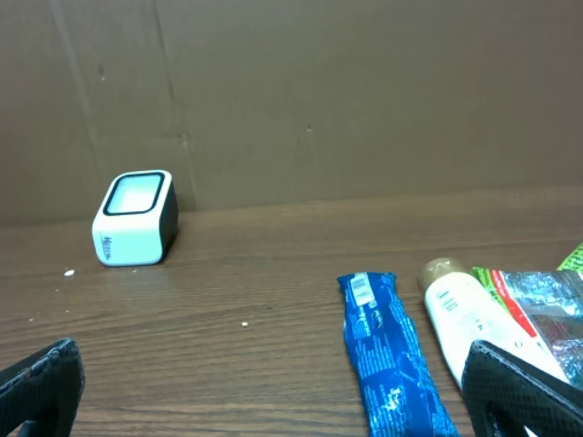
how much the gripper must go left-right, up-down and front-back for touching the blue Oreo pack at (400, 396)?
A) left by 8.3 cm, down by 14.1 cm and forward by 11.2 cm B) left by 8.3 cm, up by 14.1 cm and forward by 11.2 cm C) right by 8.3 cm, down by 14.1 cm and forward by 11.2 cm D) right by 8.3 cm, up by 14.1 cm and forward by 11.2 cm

C

